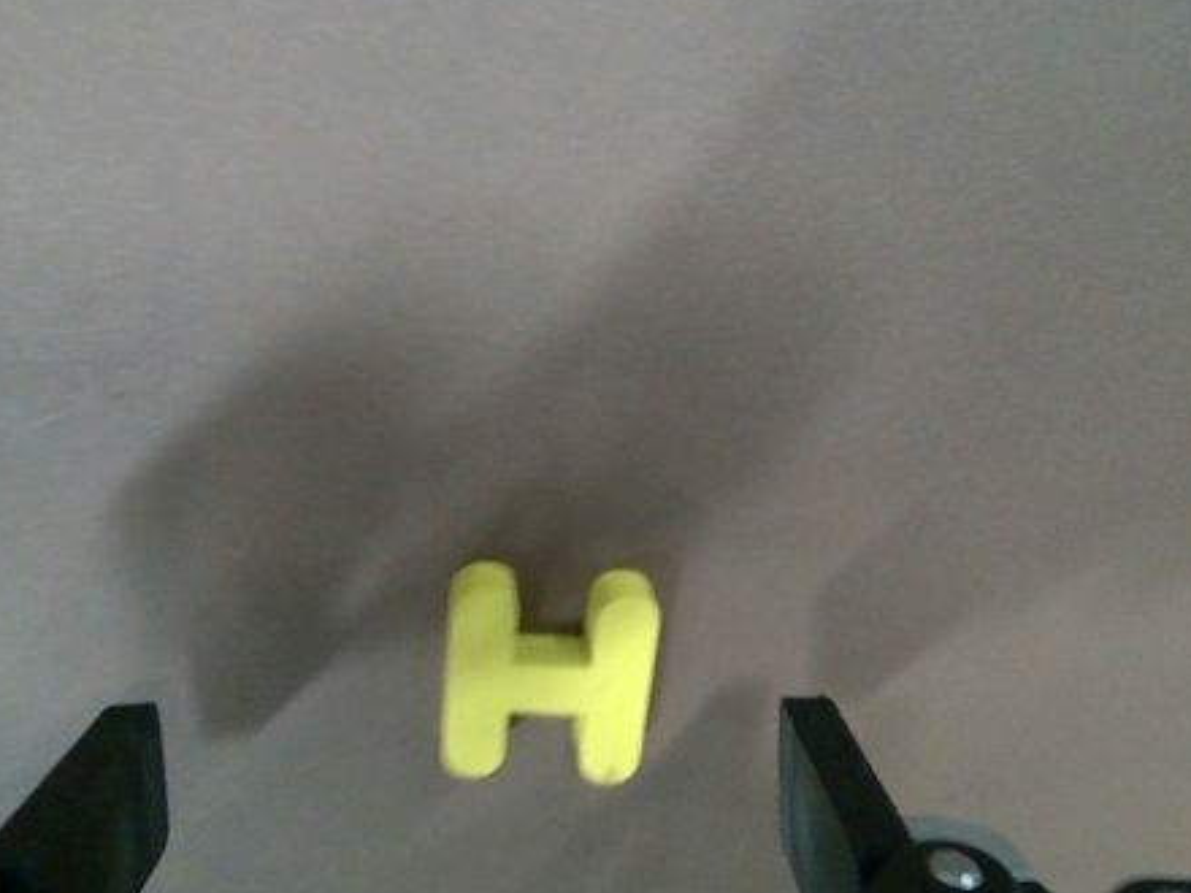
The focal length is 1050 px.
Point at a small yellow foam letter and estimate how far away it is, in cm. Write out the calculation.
Pixel: (594, 680)
Edge pixels: (444, 669), (652, 678)
Size in pixels = sqrt((652 - 444)^2 + (678 - 669)^2) = 208 px
Real size ≈ 3.0 cm
Depth = focal length * real size / size in pixels = 1050 * 3.0 / 208 = 15.1 cm
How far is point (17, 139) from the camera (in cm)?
13.5
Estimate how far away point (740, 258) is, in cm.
14.4
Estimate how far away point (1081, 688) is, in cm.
16.6
